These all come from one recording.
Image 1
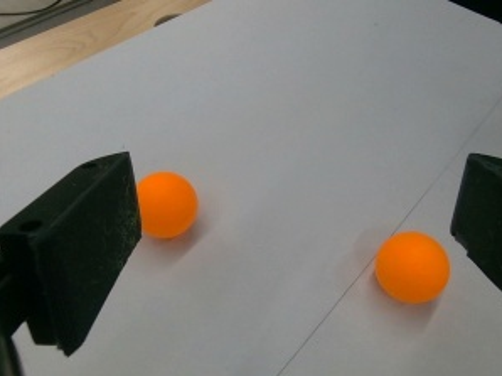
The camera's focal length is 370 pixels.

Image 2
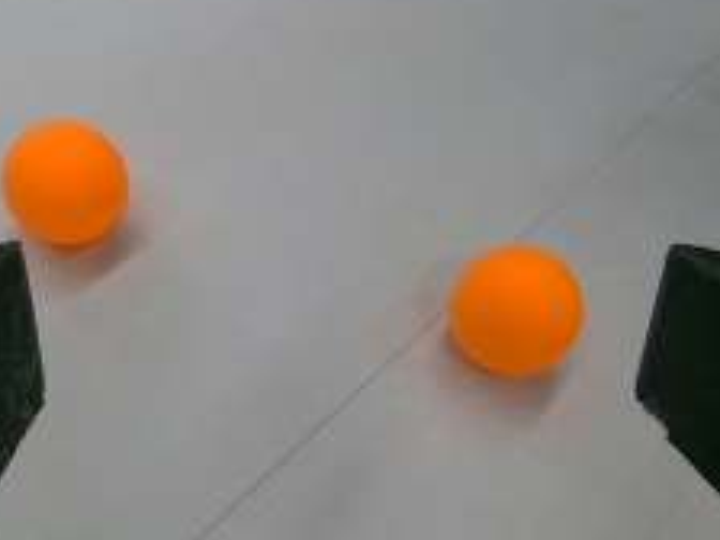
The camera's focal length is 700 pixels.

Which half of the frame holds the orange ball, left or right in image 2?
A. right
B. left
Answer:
B.
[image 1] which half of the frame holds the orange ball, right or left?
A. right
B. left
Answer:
A.
